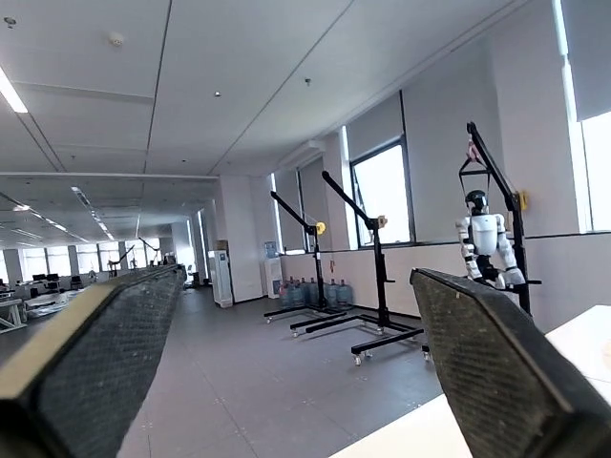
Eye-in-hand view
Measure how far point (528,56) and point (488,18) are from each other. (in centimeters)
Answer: Around 43.9 cm, point to point.
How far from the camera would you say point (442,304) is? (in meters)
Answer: About 0.080 m.
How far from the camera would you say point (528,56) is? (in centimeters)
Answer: It's roughly 208.0 cm from the lens.
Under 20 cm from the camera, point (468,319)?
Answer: yes
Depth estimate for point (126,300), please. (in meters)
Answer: Its depth is about 0.072 m.
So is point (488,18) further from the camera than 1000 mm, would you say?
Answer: yes
